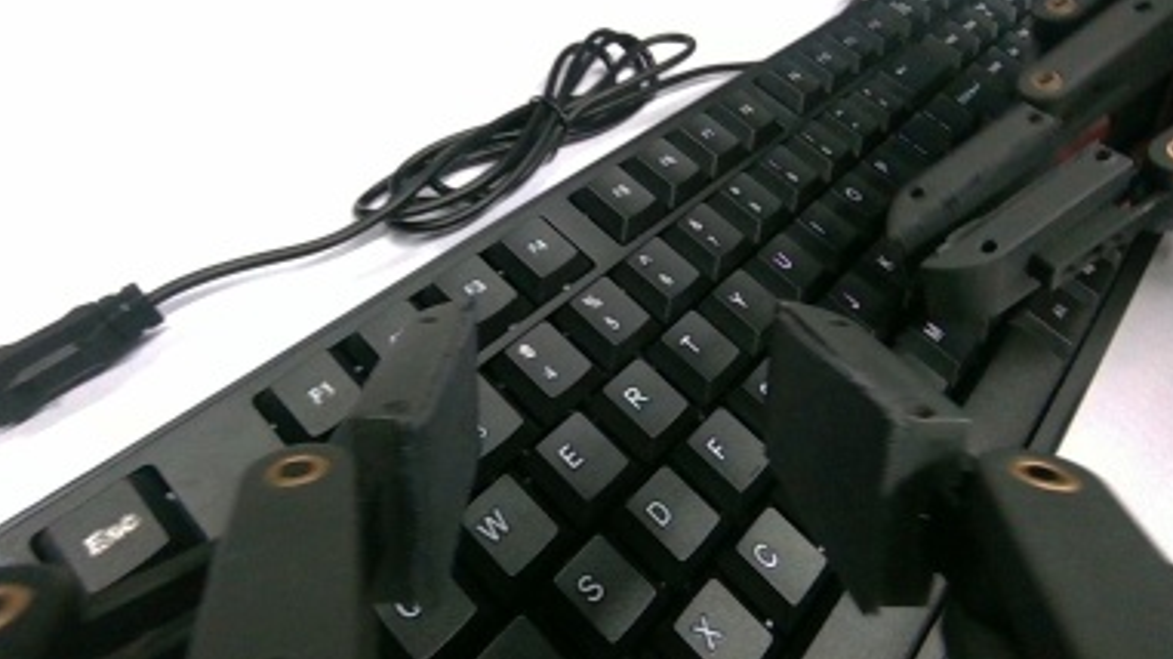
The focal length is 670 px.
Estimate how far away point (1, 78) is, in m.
0.18
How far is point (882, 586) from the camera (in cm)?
7.1
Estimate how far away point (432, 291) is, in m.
0.14
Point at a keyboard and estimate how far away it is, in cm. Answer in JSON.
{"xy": [641, 571], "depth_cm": 11.9}
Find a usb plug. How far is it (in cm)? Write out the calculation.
Pixel: (29, 371)
Edge pixels: (16, 341), (47, 402)
Apparent size = sqrt((47 - 16)^2 + (402 - 341)^2) = 68 px
True size: about 1.3 cm
Depth = focal length * true size / apparent size = 670 * 1.3 / 68 = 12.8 cm
